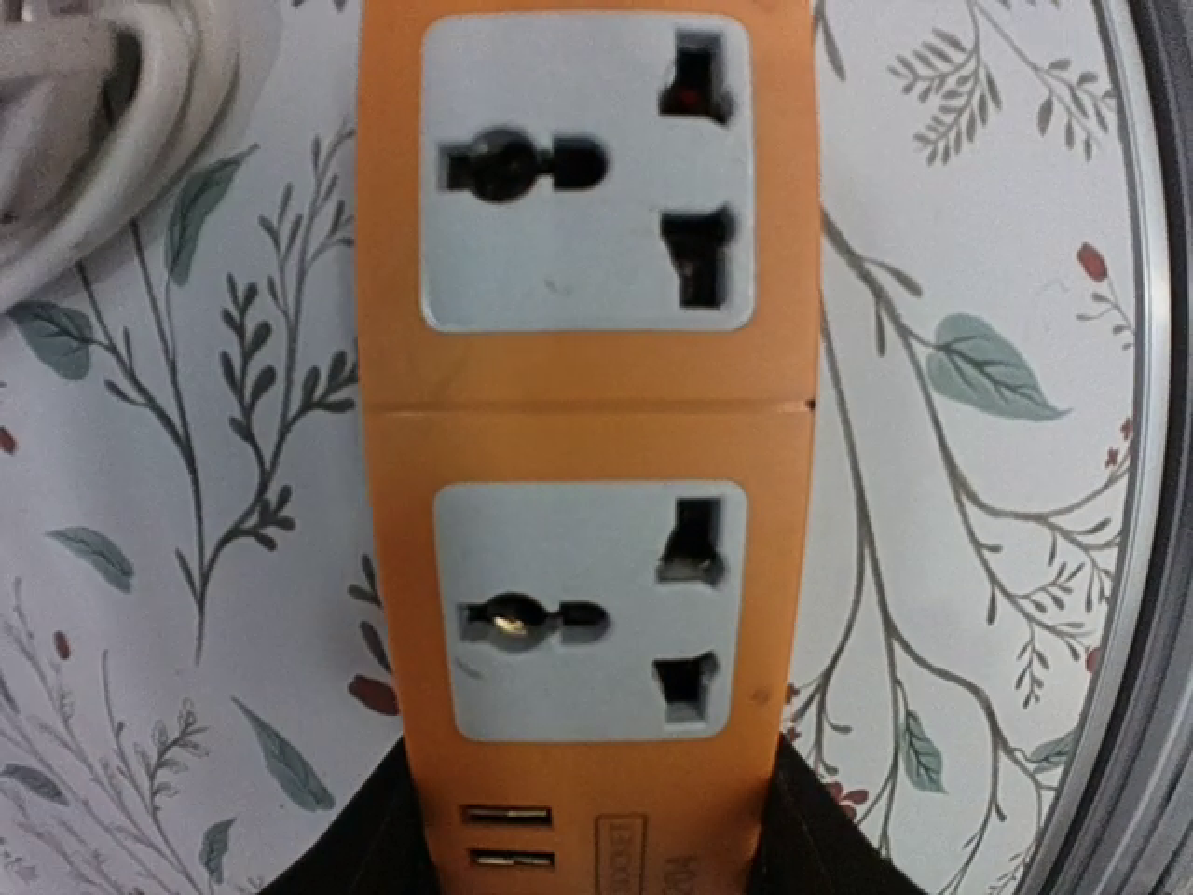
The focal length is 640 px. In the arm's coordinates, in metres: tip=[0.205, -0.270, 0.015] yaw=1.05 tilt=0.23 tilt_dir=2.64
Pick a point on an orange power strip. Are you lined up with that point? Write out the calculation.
Orange power strip: pixel (552, 815)
Spot straight below the gripper: (593, 767)
Offset right in the image ≈ -0.006 m
Offset up in the image ≈ 0.006 m, ignoring height (the point only appears below the landing spot because of the viewpoint)
Image right, in the arm's axes = (cos(yaw), sin(yaw)) = (cos(1.05), sin(1.05)) = (0.498, 0.867)
Image up, in the arm's axes = (-sin(yaw), cos(yaw)) = (-0.867, 0.498)
Move = offset right * image right + offset up * image up = -0.006 * (0.498, 0.867) + 0.006 * (-0.867, 0.498) = (-0.008, -0.002) m
Goal = tip + move = (0.205, -0.270) + (-0.008, -0.002) = (0.197, -0.272) m
Distance to move = sqrt((-0.008)^2 + (-0.002)^2) = 0.008 m
Lined up (within 0.02 m)? 0.008 < 0.02, so yes
